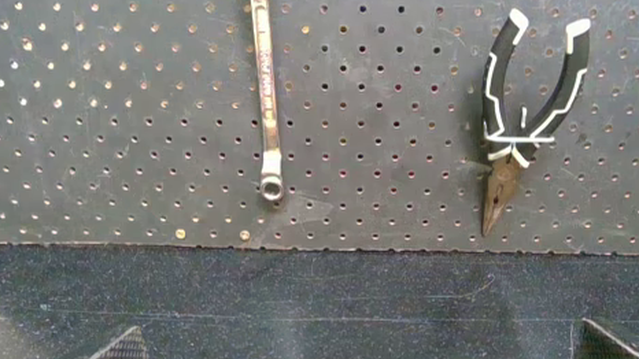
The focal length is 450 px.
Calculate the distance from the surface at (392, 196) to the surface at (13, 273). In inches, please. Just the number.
11.6
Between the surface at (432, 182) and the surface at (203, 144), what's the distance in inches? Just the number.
6.9
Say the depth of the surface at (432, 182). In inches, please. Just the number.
13.2
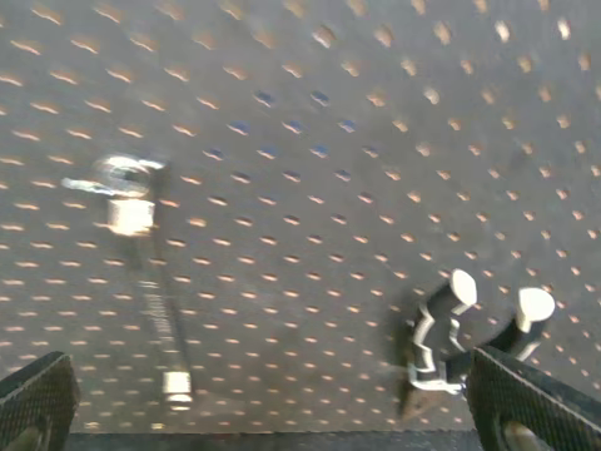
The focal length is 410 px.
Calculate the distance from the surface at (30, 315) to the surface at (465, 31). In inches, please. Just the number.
11.0
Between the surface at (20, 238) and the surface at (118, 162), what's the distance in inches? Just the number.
3.0
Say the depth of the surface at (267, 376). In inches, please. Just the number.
11.1
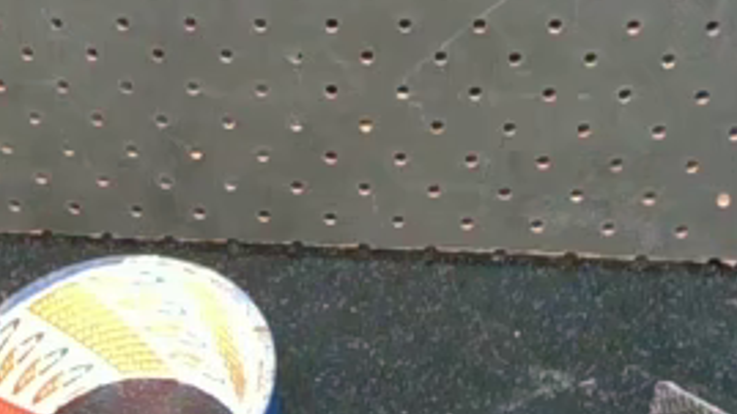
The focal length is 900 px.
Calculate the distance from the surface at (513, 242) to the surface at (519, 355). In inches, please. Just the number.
2.0
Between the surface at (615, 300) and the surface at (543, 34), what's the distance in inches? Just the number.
3.9
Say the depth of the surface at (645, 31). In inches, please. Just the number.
12.5
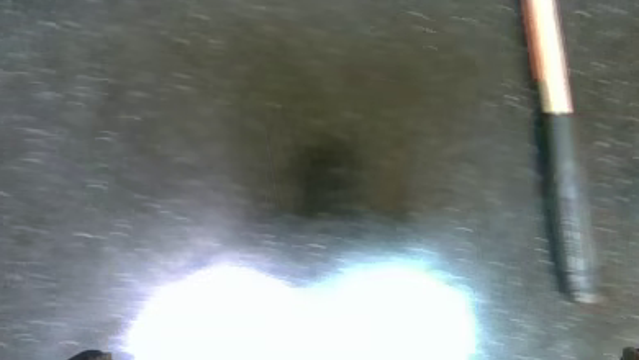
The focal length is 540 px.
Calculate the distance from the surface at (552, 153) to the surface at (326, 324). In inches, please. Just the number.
4.6
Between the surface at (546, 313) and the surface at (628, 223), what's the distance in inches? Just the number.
2.0
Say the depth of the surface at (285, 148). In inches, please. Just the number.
8.7
